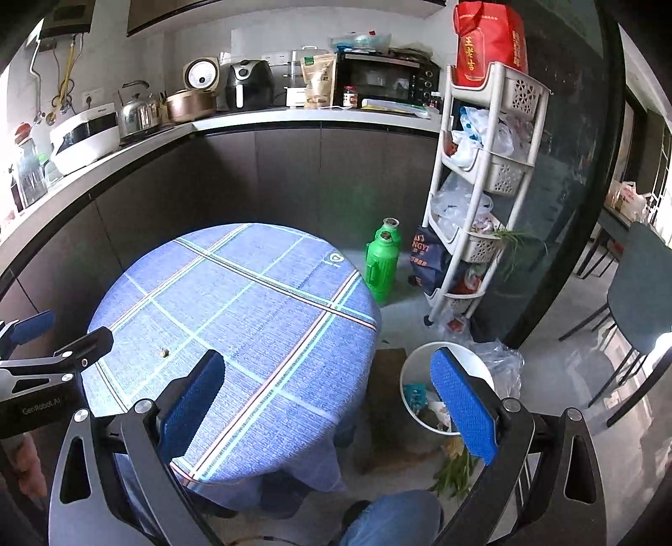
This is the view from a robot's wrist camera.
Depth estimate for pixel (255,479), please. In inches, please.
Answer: ~9.4 inches
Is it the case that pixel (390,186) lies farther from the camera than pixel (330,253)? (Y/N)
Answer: Y
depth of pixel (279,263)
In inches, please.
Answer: ~19.7 inches
